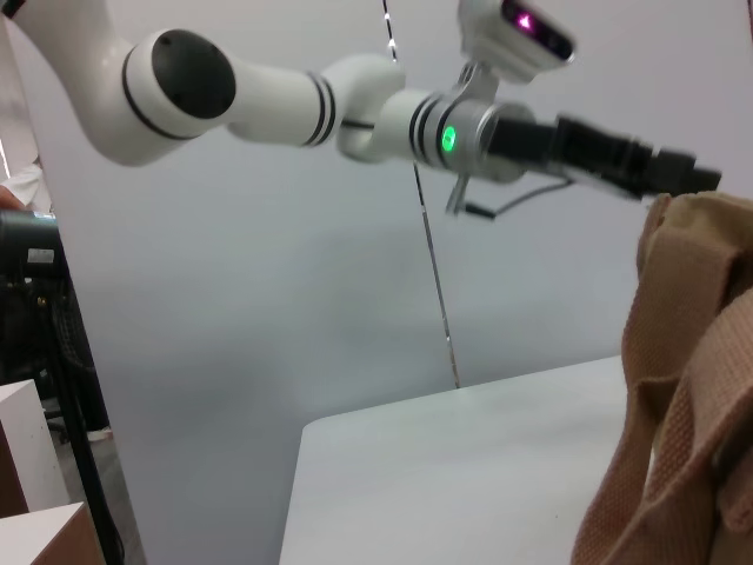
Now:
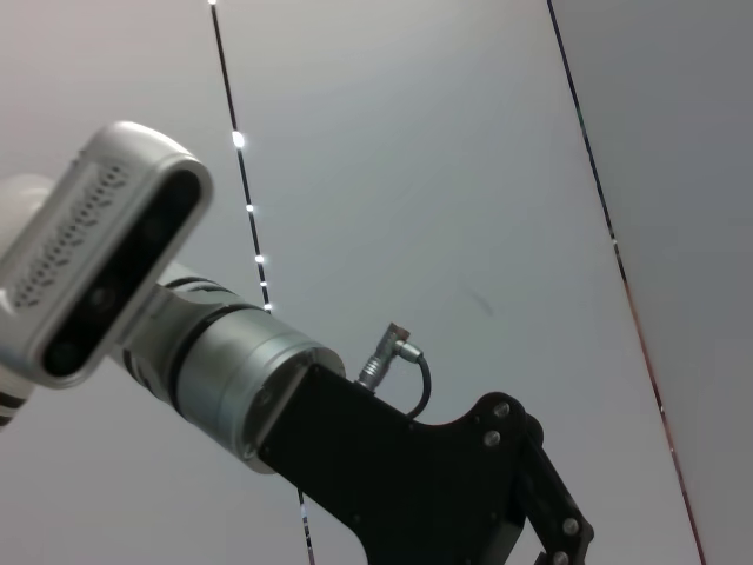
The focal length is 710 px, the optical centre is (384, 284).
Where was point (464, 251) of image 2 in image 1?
out of view
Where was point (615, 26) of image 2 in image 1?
out of view
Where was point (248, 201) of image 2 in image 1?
out of view
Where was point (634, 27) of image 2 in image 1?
out of view
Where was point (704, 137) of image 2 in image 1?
out of view
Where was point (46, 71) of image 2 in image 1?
out of view
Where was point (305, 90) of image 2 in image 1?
out of view
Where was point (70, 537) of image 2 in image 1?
[228, 198]
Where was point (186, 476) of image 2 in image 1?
[321, 150]
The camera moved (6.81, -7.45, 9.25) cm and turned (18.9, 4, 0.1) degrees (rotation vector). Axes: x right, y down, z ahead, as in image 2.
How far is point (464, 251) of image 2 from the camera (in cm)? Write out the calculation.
In image 1: out of view, so can't triangulate
Depth by eye ≈ 81.0 cm
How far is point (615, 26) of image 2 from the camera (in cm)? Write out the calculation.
In image 1: out of view, so can't triangulate
Depth by eye ≈ 80.2 cm
